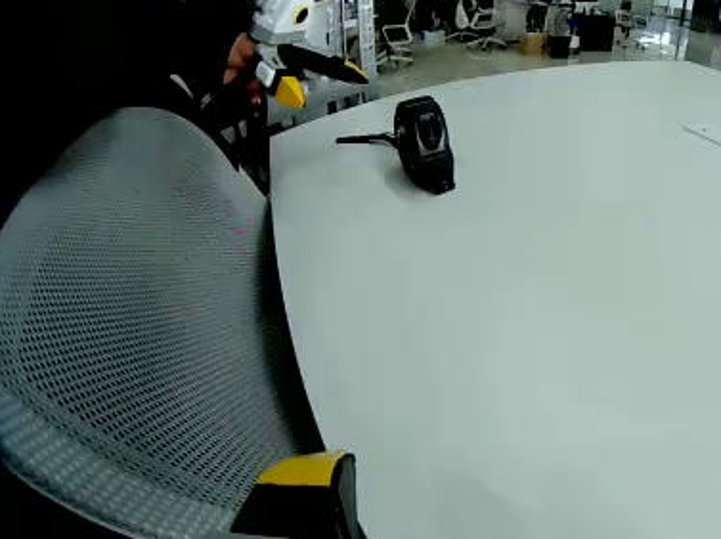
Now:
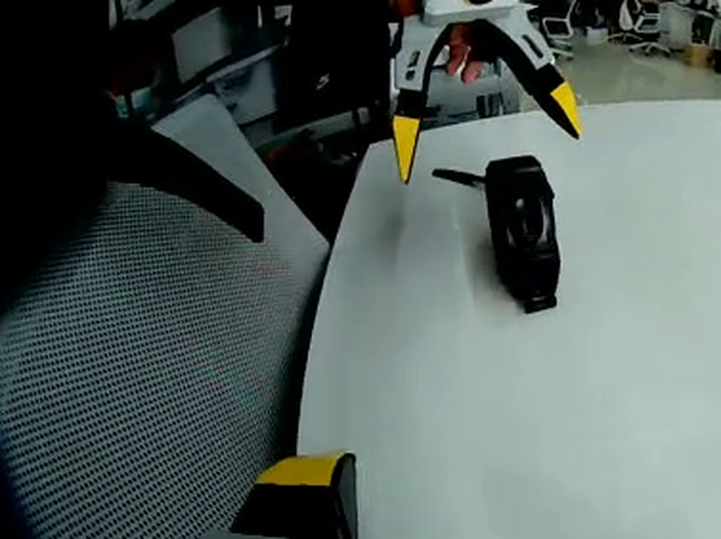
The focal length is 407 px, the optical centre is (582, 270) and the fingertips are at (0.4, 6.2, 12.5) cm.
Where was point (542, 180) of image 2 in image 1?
[437, 108]
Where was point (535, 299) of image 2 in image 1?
[441, 183]
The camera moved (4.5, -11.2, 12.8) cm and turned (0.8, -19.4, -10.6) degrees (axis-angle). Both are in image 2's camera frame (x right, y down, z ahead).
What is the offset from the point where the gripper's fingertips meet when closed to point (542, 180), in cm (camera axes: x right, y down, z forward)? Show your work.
Same point in image 1: (437, 108)
Lens distortion: too large to triangulate
Estimated depth ≈ 27.8 cm
Right of the camera ≈ -2.8 cm
Down from the camera ≈ -6.3 cm
From the fingertips = (right, down, depth) - fingertips = (-2.8, -6.3, 27.8) - (0.4, 6.2, 12.5) = (-3.2, -12.5, 15.3) cm
Would closing now pinch that exact spot? no
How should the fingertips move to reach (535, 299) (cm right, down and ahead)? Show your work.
Same point in image 1: (441, 183)
Lens distortion: small
Without the rotation = (441, 183) rotated by (-0.8, 19.4, 10.6) degrees = (600, 182)
Parallax in y = 182 - 299 = -117 px
Pixels from centre = 182 - 270 = -88 px
Depth = (focal length × move down - pixels from centre × move ahead) / parallax = (407 × (-11.2) - (-88) × 12.8) / (-117) = (-4558.4 - (-1126.4)) / (-117) = -3432 / (-117) = 29.3 cm
Right of the camera = (x - centre x) × depth / focal length = (535 - 582) × 29.3 / 407 = -3.4 cm
Down from the camera = (y - centre y) × depth / focal length = (299 - 270) × 29.3 / 407 = 2.1 cm
From the fingertips = (right, down, depth) - fingertips = (-3.4, 2.1, 29.3) - (0.4, 6.2, 12.5) = (-3.8, -4.1, 16.8) cm
Would closing now pinch that exact spot? no
